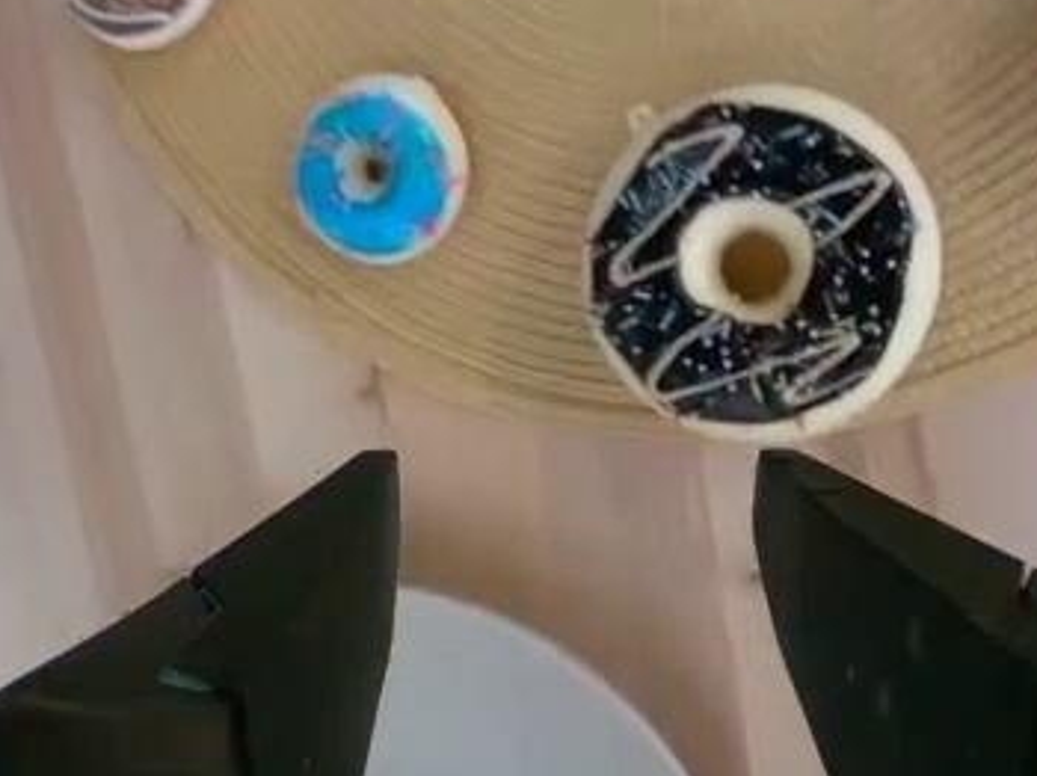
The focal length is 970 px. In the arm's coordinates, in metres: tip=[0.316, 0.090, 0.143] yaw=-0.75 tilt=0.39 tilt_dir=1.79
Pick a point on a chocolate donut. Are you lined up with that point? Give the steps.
Chocolate donut: at (765, 259)
Spot straight below the gripper: (719, 351)
Offset right in the picture ≈ 0.008 m
Offset up in the picture ≈ 0.020 m
Picture right, in the arm's axes = (cos(yaw), sin(yaw)) = (cos(-0.75), sin(-0.75)) = (0.732, -0.682)
Picture up, in the arm's axes = (-sin(yaw), cos(yaw)) = (0.682, 0.732)
Move = offset right × picture right + offset up × picture up = 0.008 × (0.732, -0.682) + 0.020 × (0.682, 0.732) = (0.019, 0.009) m
Goal = tip + move = (0.316, 0.090) + (0.019, 0.009) = (0.335, 0.099) m
Distance to move = √(0.019² + 0.009²) = 0.021 m
Lined up (within 0.02 m)? 0.021 ≥ 0.02, so no
